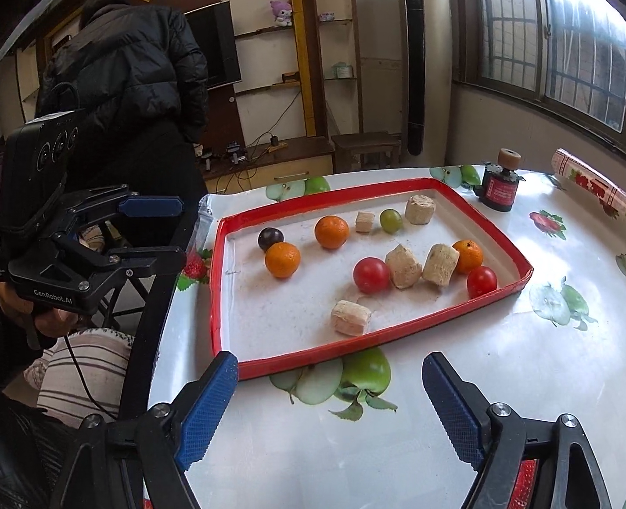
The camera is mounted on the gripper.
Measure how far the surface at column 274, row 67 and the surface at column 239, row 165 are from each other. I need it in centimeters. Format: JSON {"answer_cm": 80.6}
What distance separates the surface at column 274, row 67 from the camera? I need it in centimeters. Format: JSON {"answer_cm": 163.3}
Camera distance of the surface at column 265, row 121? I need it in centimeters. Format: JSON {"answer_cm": 189.6}
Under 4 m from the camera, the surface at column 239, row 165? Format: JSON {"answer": true}
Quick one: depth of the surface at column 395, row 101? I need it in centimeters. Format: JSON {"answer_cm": 179.2}
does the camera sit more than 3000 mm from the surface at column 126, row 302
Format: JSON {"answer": false}
